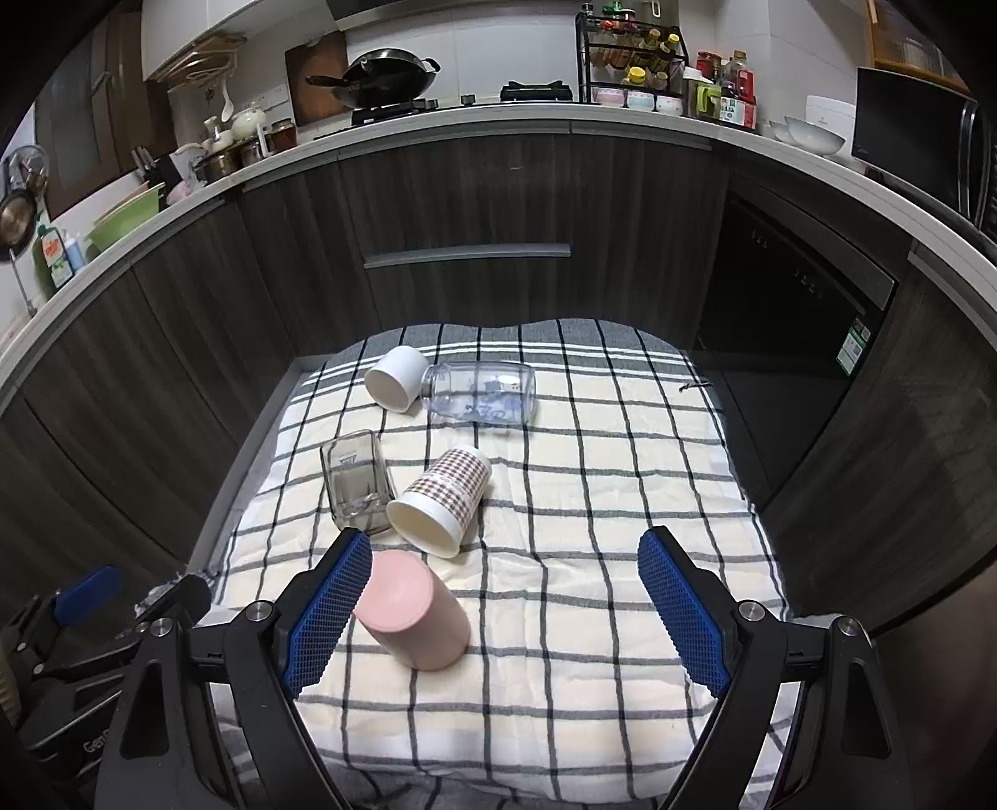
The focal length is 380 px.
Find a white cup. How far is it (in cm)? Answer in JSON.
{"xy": [395, 377], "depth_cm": 42.9}
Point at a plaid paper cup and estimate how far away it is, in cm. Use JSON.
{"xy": [439, 502], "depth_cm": 31.0}
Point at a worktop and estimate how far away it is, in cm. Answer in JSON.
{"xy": [562, 114], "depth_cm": 65.3}
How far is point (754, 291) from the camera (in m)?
0.69
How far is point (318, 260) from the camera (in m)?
0.98
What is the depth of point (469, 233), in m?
0.93
